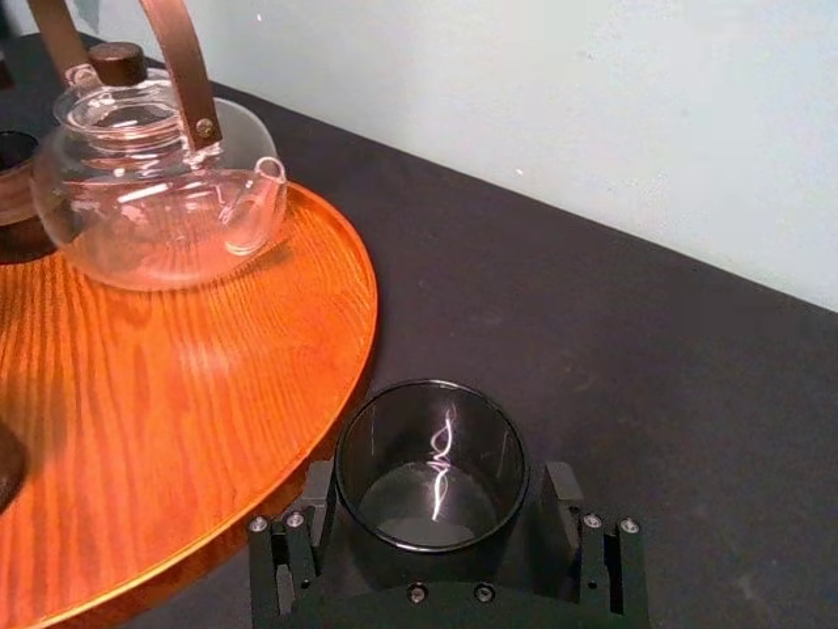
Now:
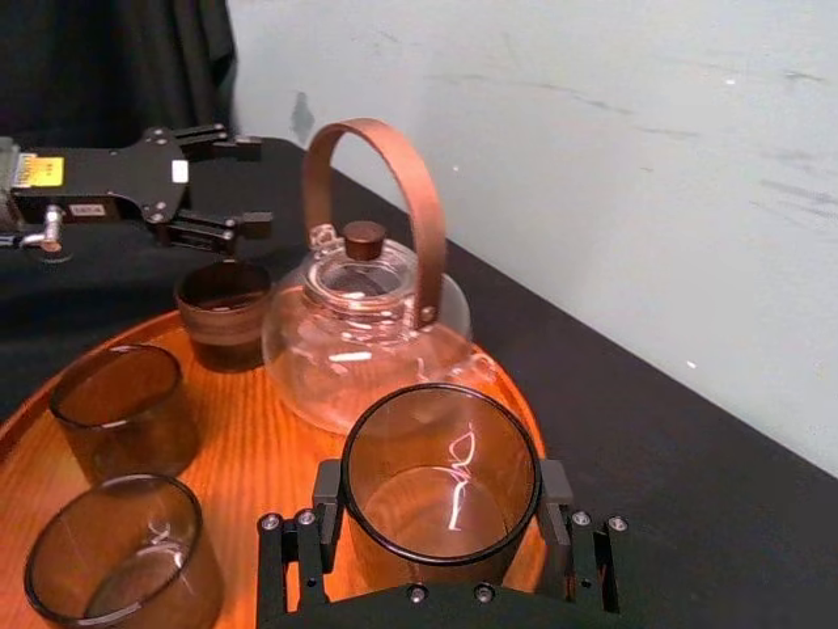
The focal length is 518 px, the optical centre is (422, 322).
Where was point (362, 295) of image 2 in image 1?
[133, 123]
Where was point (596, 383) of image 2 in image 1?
[431, 205]
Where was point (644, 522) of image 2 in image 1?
[480, 309]
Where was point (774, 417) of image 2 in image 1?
[594, 201]
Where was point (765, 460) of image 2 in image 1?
[589, 240]
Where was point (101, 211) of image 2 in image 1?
out of view
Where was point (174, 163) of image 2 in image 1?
out of view
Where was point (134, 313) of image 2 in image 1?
out of view
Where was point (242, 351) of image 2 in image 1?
[25, 233]
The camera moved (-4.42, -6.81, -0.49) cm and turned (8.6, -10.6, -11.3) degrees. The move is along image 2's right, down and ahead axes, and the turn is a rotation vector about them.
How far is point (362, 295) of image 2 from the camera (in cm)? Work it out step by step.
In image 1: (133, 123)
Lens distortion: small
Without the rotation = (133, 123) rotated by (-8.6, 10.6, 11.3) degrees = (289, 181)
Disparity in y = 181 - 295 = -114 px
Pixels from centre = 181 - 322 = -141 px
Depth = (focal length × move down - pixels from centre × move ahead) / disparity = (518 × (-6.81) - (-141) × (-0.49)) / (-114) = (-3527.58 - 69.09) / (-114) = -3596.67 / (-114) = 31.5 cm
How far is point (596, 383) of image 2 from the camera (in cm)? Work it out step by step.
In image 1: (431, 205)
Lens distortion: small
Without the rotation = (431, 205) rotated by (-8.6, 10.6, 11.3) degrees = (542, 296)
Disparity in y = 296 - 383 = -87 px
Pixels from centre = 296 - 322 = -26 px
Depth = (focal length × move down - pixels from centre × move ahead) / disparity = (518 × (-6.81) - (-26) × (-0.49)) / (-87) = (-3527.58 - 12.74) / (-87) = -3540.32 / (-87) = 40.7 cm
